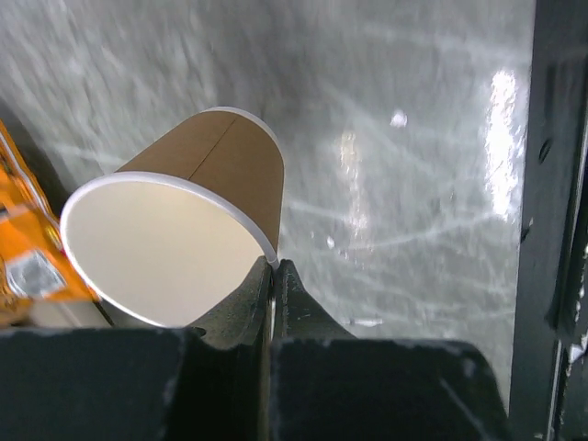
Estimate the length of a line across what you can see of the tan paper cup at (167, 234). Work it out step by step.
Real size ≈ 10.5 cm
Opposite edges: (89, 284), (282, 161)
Apparent size = √((282 - 89)² + (284 - 161)²) = 229 px
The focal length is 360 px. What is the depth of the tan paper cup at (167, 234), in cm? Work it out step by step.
Depth = focal length · real size / apparent size = 360 · 10.5 / 229 = 16.5 cm
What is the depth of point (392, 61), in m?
0.21
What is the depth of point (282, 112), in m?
0.24
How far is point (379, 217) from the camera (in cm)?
26.5
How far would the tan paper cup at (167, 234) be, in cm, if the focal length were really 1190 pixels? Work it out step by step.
Depth = focal length · real size / apparent size = 1190 · 10.5 / 229 = 54.6 cm
